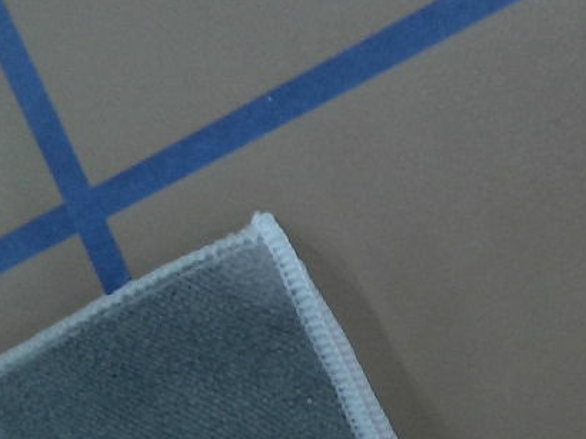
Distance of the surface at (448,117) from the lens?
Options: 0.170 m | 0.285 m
0.170 m
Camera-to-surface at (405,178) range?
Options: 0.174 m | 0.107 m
0.174 m
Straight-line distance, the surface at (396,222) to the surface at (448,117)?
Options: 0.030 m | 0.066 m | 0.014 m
0.030 m
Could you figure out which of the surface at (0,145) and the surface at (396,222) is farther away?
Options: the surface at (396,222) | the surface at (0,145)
the surface at (0,145)
